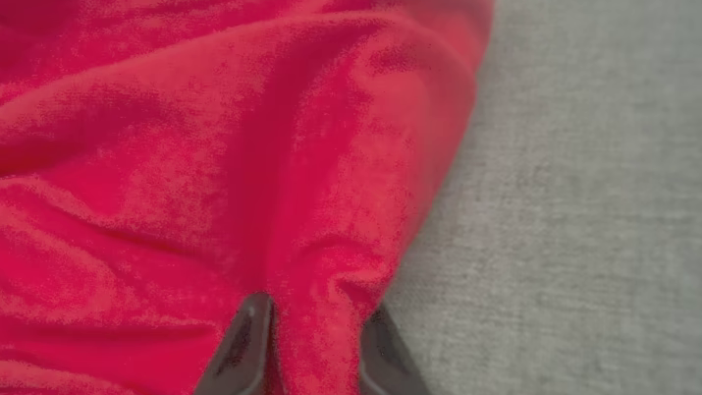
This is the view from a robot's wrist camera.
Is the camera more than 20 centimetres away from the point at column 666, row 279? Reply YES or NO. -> NO
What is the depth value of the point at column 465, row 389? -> around 7.2 centimetres
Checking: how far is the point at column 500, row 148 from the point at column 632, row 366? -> around 4.5 centimetres
